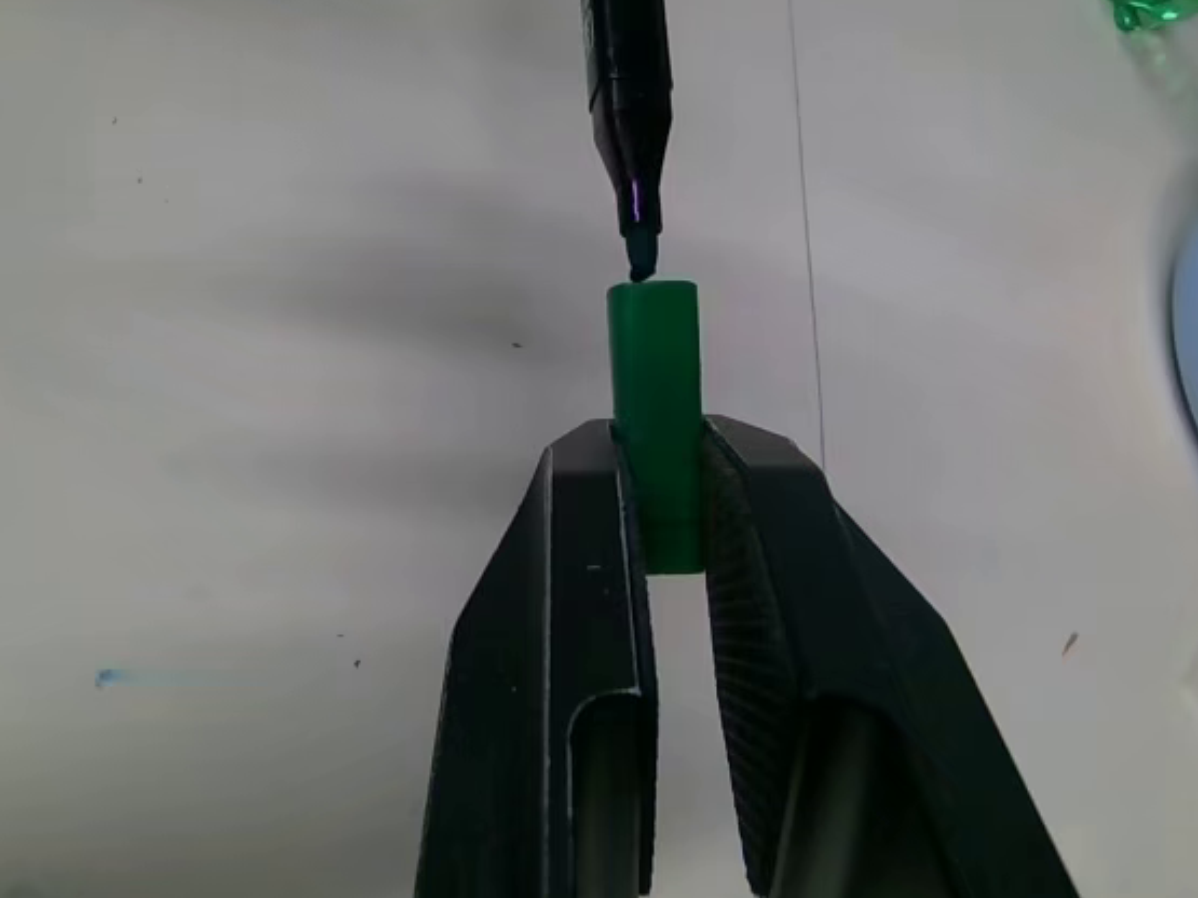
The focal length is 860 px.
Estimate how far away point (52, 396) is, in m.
0.173
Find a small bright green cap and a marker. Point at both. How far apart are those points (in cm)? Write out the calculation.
Small bright green cap: pixel (652, 355), depth ≈ 9.6 cm
Marker: pixel (627, 20), depth ≈ 11.3 cm
Offset across the image ≈ 4.6 cm
Depth offset = 11.3 − 9.6 = 1.7 cm
Distance = √(offset across the image² + depth offset²) = √(4.6² + 1.7²) = 4.9 cm
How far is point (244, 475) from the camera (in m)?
0.188
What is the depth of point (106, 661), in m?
0.166
